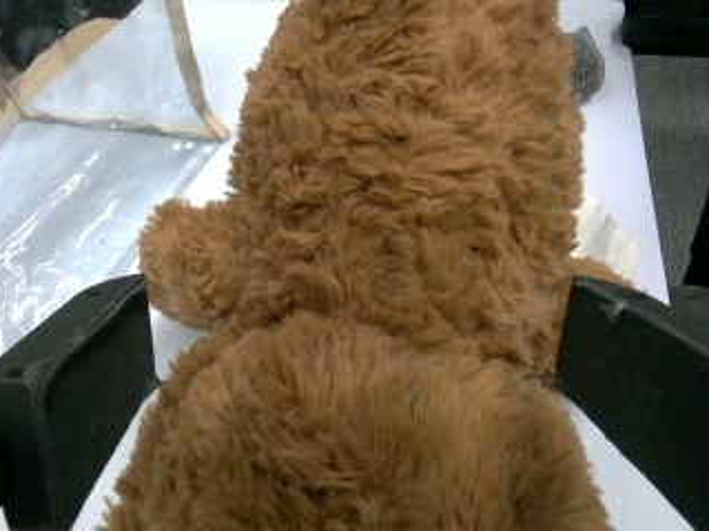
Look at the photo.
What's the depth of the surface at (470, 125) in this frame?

12.4cm

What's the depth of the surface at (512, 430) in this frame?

11.1cm

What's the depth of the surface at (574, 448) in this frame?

10.7cm

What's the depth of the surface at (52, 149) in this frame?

36.5cm

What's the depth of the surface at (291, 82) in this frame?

13.6cm

